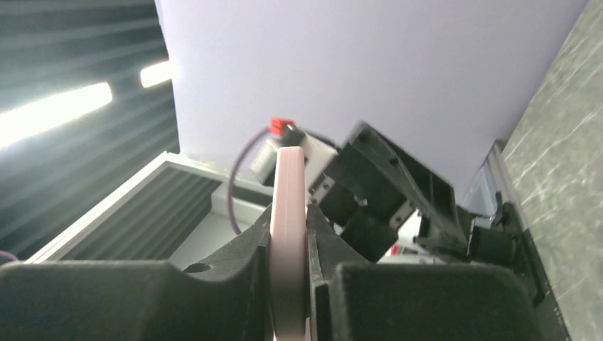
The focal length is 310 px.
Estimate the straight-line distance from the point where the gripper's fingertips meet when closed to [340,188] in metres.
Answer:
0.162

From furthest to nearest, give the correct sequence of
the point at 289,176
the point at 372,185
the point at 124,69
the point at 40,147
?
the point at 124,69, the point at 40,147, the point at 372,185, the point at 289,176

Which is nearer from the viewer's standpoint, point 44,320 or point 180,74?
point 44,320

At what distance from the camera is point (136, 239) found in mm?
2852

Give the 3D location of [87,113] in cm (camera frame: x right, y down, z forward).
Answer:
(-145.7, -36.9, 202.2)

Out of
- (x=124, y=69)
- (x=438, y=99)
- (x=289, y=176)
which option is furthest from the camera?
(x=124, y=69)

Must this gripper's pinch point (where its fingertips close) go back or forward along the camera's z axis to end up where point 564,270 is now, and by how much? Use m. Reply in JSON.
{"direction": "forward", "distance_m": 0.232}

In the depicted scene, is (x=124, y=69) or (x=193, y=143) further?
(x=124, y=69)

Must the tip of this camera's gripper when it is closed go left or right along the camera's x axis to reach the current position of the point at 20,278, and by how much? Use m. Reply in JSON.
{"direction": "left", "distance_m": 0.026}

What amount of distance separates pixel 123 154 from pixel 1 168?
81.0cm

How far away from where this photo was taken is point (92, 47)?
191.6 centimetres

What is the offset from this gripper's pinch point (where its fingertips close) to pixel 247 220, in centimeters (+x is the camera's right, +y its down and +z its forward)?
(-74.9, 63.0, 373.1)

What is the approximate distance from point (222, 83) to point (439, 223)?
73.8cm

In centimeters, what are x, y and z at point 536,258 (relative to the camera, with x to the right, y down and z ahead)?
(33.2, 12.9, 44.1)

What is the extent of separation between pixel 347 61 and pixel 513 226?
463 mm

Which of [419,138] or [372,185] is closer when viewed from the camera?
[372,185]

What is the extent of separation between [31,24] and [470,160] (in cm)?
212.4

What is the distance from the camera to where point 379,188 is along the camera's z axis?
0.293 meters

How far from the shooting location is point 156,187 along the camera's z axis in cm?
291.3

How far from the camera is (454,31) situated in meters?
0.599

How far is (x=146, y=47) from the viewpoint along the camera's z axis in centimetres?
232.8

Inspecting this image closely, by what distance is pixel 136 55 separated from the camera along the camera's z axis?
226.2 centimetres

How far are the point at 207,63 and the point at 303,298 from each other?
0.821 meters

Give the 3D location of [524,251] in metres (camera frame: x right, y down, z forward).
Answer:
(0.330, 0.125, 0.463)

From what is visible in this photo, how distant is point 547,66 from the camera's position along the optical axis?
583 mm

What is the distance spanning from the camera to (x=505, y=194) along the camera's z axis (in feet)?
1.924
